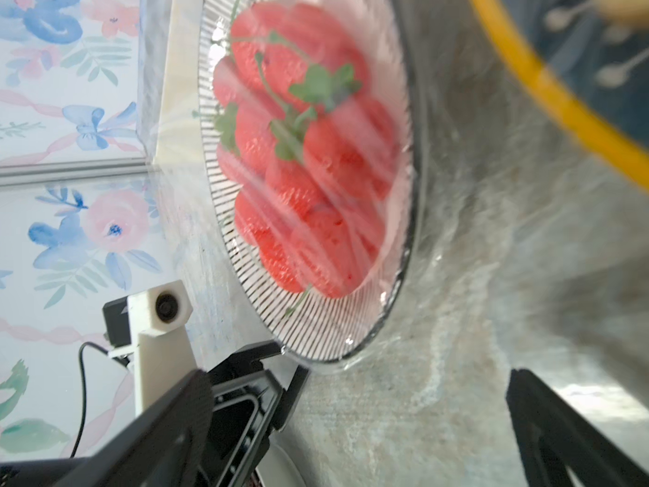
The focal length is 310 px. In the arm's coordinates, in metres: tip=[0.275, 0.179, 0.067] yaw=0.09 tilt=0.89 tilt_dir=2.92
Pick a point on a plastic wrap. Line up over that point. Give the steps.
Plastic wrap: at (290, 156)
Spot straight below the gripper: (475, 314)
Offset right in the picture: about -0.068 m
Offset up in the picture: about 0.060 m
Picture right, in the arm's axes = (cos(yaw), sin(yaw)) = (cos(0.09), sin(0.09)) = (0.996, 0.090)
Picture up, in the arm's axes = (-sin(yaw), cos(yaw)) = (-0.090, 0.996)
Move = offset right * picture right + offset up * picture up = -0.068 * (0.996, 0.090) + 0.060 * (-0.090, 0.996) = (-0.073, 0.054) m
Target = tip + move = (0.275, 0.179) + (-0.073, 0.054) = (0.202, 0.233) m
Distance to move = sqrt((-0.073)^2 + 0.054^2) = 0.091 m
Lined up already (within 0.02 m)? 0.091 >= 0.02, so no
